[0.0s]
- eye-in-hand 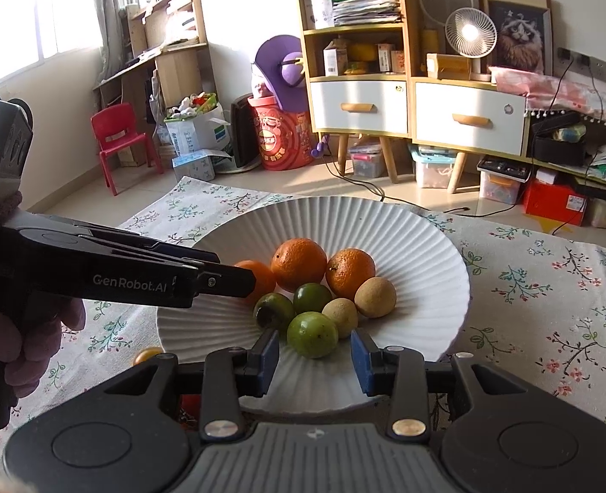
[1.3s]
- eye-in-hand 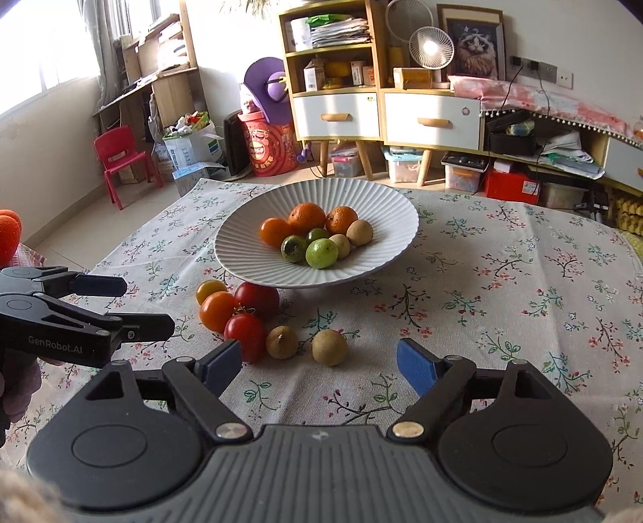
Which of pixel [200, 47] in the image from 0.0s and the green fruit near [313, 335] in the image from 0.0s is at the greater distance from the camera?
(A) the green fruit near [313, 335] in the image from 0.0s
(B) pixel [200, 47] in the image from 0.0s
B
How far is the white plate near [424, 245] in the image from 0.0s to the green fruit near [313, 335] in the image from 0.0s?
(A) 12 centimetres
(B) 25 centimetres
A
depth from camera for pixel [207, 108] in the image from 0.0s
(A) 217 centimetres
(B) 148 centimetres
B
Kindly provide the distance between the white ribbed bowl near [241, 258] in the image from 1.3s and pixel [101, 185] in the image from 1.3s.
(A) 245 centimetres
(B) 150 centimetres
A
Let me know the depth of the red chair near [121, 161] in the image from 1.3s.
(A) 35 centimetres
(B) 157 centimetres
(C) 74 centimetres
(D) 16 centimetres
B
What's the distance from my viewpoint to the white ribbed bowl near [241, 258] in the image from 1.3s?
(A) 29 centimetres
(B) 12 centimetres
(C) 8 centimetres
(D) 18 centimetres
A
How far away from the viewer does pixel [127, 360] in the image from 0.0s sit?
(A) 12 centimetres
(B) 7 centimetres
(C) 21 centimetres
C
